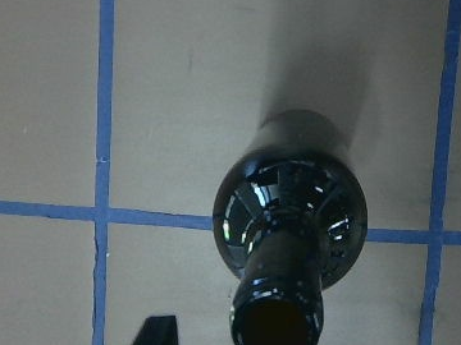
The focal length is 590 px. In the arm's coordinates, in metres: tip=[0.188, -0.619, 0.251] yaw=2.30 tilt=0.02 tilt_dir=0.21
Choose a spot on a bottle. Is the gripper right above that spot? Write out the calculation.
Bottle: pixel (290, 202)
Where the gripper would land: (340, 219)
Gap right in the picture: about -0.022 m
Gap up in the picture: about 0.009 m
Picture right, in the arm's axes = (cos(yaw), sin(yaw)) = (cos(2.30), sin(2.30)) = (-0.666, 0.746)
Picture up, in the arm's axes = (-sin(yaw), cos(yaw)) = (-0.746, -0.666)
Move = gap right * picture right + gap up * picture up = -0.022 * (-0.666, 0.746) + 0.009 * (-0.746, -0.666) = (0.008, -0.022) m
New position = tip + move = (0.188, -0.619) + (0.008, -0.022) = (0.196, -0.641) m
Length of the move = sqrt(0.008^2 + (-0.022)^2) = 0.023 m
Lined up (within 0.02 m)? 0.023 >= 0.02, so no
